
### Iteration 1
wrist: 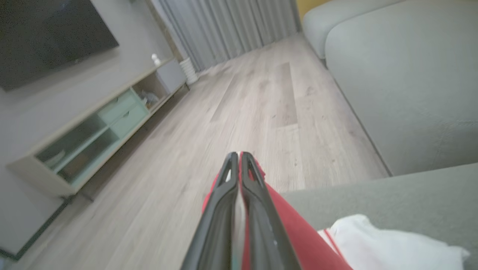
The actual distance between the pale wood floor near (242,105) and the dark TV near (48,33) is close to 6 feet.

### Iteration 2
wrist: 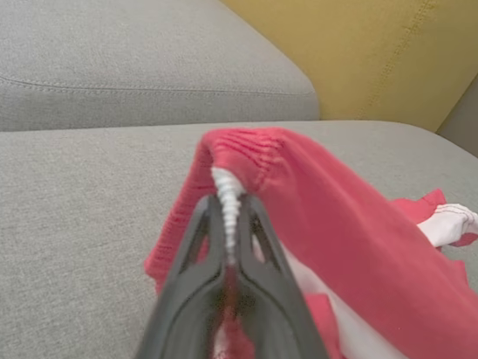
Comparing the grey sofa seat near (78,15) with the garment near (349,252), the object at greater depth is the grey sofa seat.
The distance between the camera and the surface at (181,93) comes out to 2 feet.
